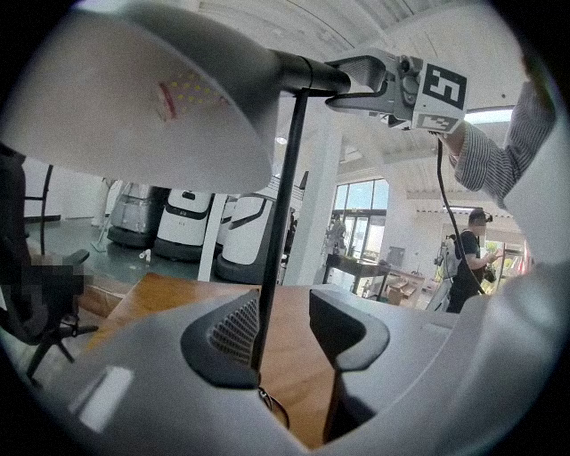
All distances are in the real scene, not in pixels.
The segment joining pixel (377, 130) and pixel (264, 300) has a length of 2.7 m.
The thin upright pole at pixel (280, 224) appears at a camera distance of 0.1 m.
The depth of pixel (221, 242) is 2.0 m.
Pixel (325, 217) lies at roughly 1.3 m from the camera.
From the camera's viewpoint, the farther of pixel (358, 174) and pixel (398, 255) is pixel (358, 174).
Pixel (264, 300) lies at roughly 0.1 m from the camera.
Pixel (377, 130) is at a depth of 1.6 m.
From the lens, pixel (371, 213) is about 5.6 m away.
